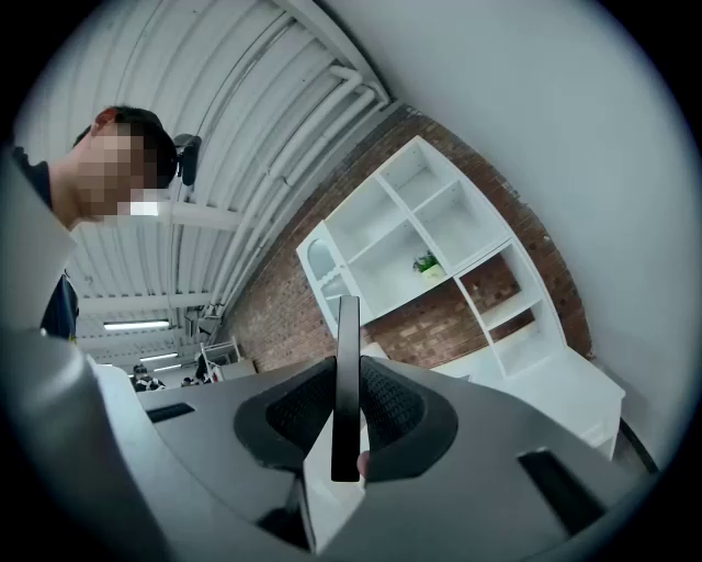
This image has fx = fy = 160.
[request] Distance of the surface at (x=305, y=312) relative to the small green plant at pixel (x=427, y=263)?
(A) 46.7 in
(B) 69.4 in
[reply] (A)
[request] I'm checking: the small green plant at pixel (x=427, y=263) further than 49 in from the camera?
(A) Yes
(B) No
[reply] (B)
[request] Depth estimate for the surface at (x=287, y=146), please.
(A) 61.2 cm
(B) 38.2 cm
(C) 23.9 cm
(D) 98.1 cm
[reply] (D)
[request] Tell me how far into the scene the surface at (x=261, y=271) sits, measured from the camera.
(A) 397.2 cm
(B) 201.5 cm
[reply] (B)
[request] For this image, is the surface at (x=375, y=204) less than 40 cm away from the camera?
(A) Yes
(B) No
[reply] (B)
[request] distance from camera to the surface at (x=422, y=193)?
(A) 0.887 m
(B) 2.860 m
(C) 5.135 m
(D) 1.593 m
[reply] (A)
